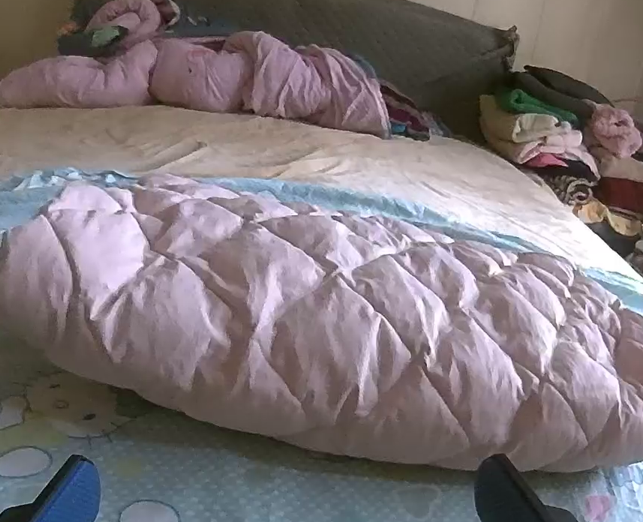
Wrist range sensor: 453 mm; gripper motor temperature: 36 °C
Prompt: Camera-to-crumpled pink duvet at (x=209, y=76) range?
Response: approx. 54.6 inches

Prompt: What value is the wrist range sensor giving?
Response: The wrist range sensor is reading 453 mm.

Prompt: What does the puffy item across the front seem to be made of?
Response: It seems to be made of soft, padded fabric stitched in a quilted pattern.

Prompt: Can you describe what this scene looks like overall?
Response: This looks like a bed covered in light bedding, with a puffy pink quilted item lying across the front on a pale blue patterned cloth. More rolled or bunched pink fabric lies at the back against a dark grey headboard, and a pile of folded clothes or fabrics is stacked on the right. The tips of two dark gripper fingers show at the bottom edge.

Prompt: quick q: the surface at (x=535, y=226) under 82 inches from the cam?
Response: yes

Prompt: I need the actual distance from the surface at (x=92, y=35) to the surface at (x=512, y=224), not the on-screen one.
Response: approx. 56.9 inches

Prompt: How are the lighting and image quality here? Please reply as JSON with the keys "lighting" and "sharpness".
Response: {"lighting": "soft and fairly dim, like indoor daylight", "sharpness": "somewhat soft, with fine detail smeared"}

